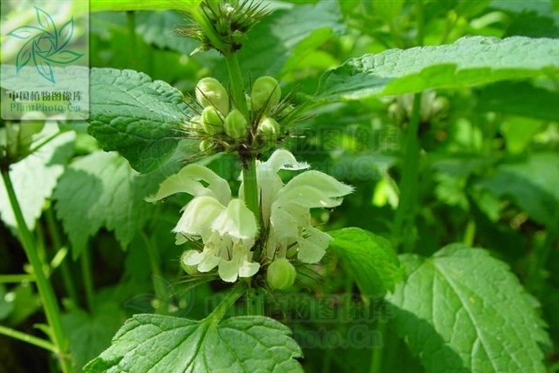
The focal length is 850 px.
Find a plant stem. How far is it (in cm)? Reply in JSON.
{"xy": [41, 285], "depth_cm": 25.3}
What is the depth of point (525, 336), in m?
0.238
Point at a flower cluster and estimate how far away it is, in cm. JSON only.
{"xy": [239, 224], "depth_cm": 19.1}
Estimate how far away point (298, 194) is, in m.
0.203
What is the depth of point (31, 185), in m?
0.278
